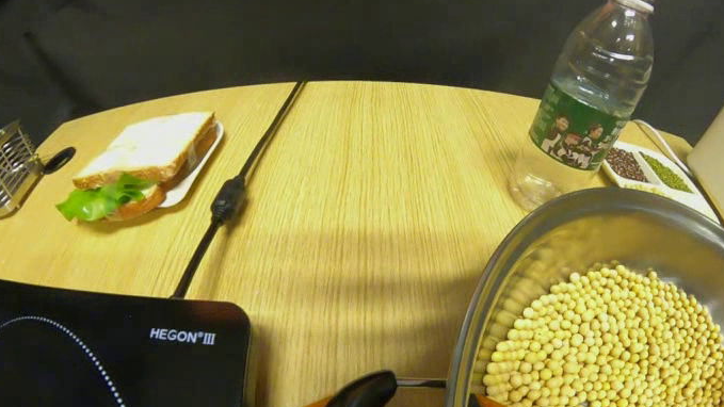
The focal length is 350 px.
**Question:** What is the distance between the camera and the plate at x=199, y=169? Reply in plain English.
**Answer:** Somewhere near 0.284 m.

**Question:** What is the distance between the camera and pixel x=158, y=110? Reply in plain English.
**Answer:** Somewhere near 0.415 m.

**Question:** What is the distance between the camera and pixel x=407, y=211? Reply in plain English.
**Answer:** Somewhere near 0.262 m.

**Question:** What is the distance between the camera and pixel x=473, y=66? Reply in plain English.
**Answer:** Somewhere near 0.440 m.

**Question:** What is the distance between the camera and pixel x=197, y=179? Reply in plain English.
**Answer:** Somewhere near 0.288 m.

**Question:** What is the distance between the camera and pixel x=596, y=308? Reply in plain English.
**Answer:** Somewhere near 0.165 m.

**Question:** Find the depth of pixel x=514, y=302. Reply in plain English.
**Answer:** That's 0.162 m.

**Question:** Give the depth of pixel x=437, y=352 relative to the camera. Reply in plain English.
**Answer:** It's about 0.174 m away.

